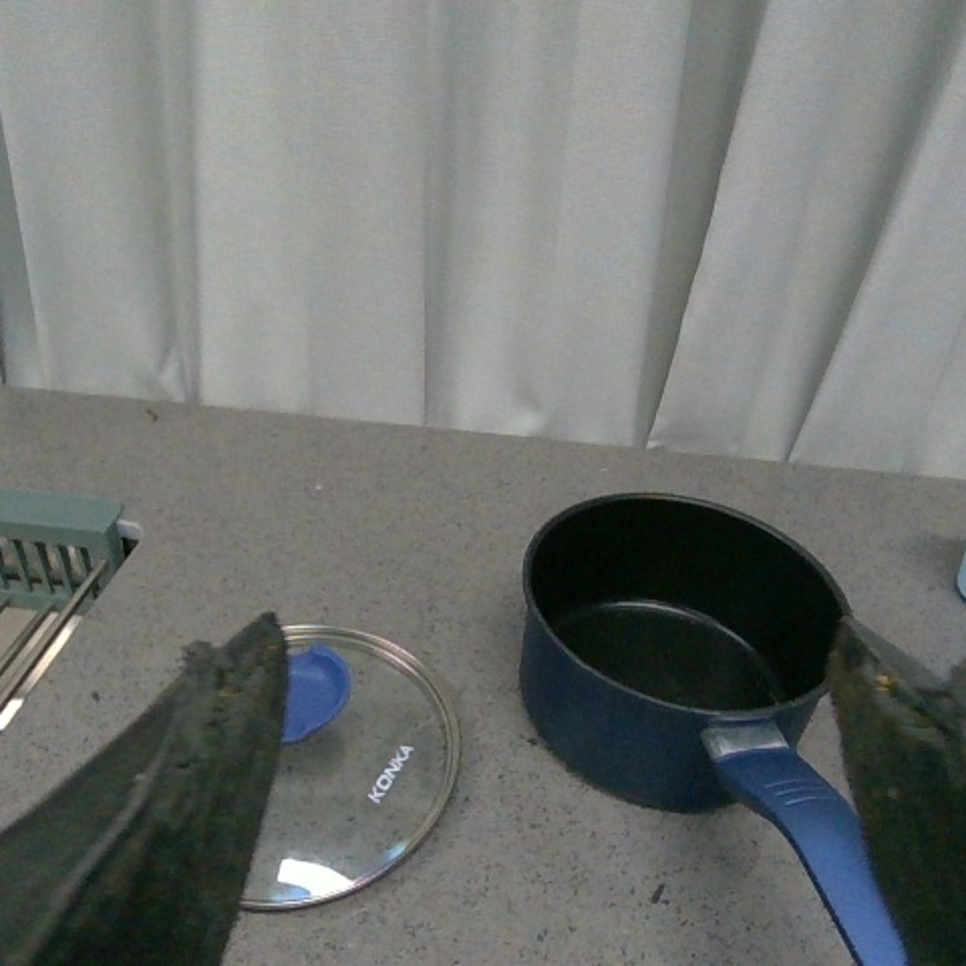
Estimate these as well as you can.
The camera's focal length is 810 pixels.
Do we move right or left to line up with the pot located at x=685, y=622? right
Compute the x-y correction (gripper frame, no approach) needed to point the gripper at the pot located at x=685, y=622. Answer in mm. right 124; down 261
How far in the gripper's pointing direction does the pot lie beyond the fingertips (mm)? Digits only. 326
